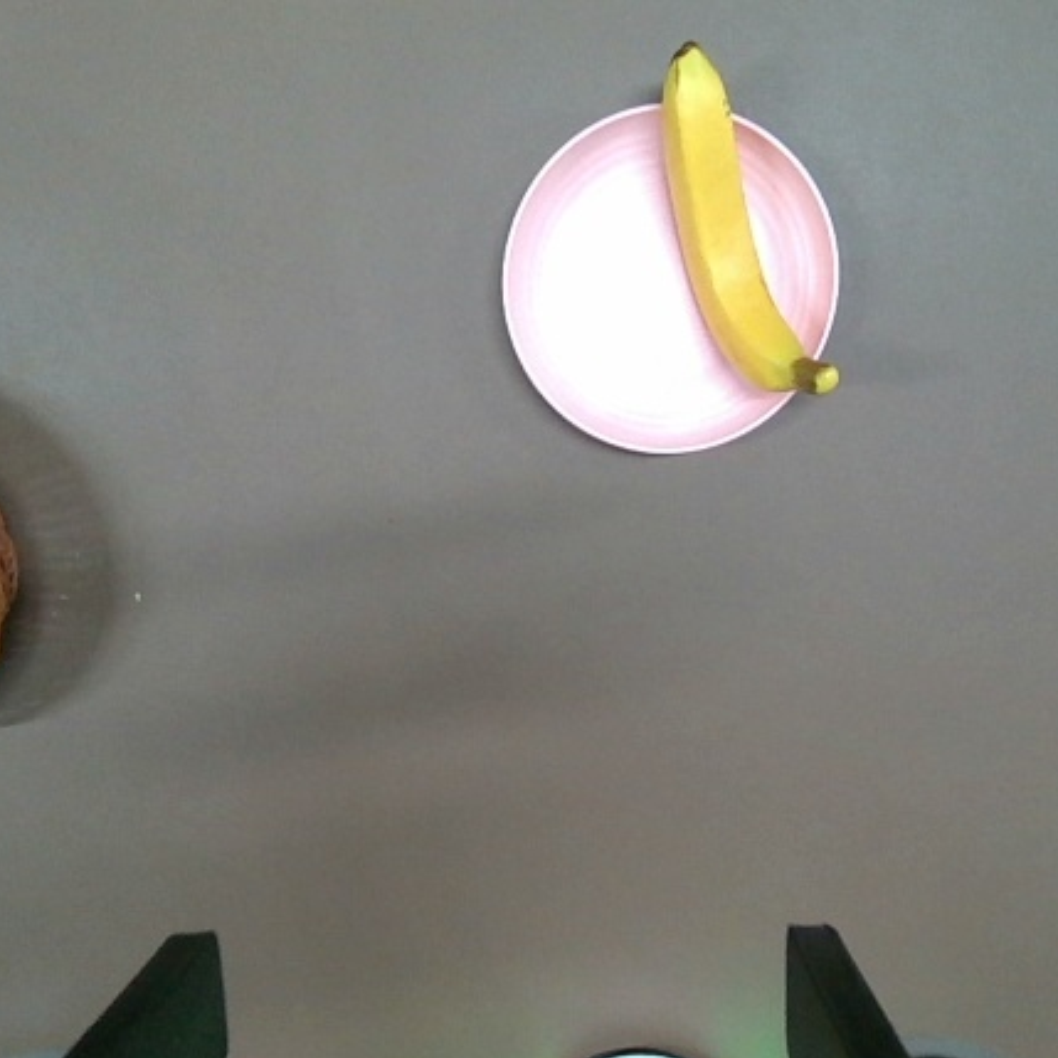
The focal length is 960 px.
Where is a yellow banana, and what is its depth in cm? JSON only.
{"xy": [750, 331], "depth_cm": 53.0}
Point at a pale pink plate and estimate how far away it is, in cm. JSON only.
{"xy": [607, 334], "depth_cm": 57.7}
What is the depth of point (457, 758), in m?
0.66
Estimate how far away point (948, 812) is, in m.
0.66
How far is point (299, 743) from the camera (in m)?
0.66
